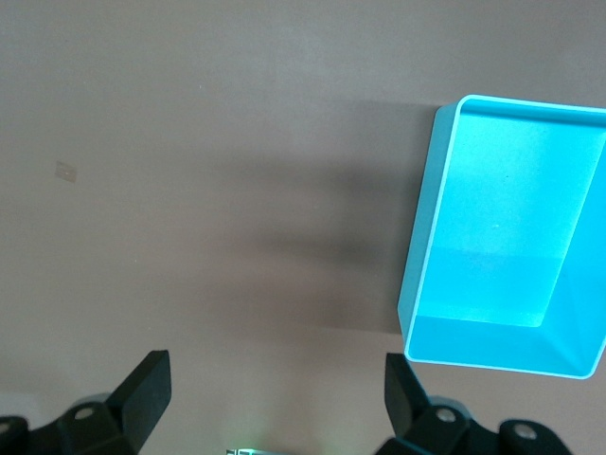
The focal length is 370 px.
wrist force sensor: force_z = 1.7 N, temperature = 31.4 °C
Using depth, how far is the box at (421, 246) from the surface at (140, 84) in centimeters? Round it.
41 centimeters.
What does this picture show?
A robot's gripper is over a plain greyish surface, with an empty bright blue plastic bin on the right casting blurry shadows.
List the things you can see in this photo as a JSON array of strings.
["blue bin", "black gripper fingers", "grey surface", "small faint square mark", "small green-lit object at the bottom edge"]
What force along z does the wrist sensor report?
1.7 N
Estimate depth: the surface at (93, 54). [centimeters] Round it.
46 centimeters.
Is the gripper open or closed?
It is open.
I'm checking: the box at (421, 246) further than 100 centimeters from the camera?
No.
